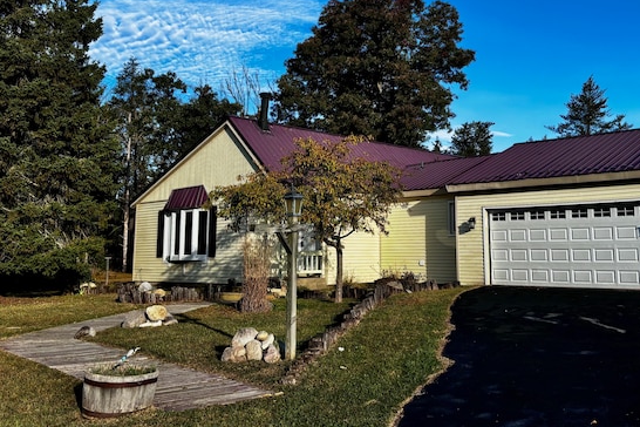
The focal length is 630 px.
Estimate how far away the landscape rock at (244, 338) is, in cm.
904.7
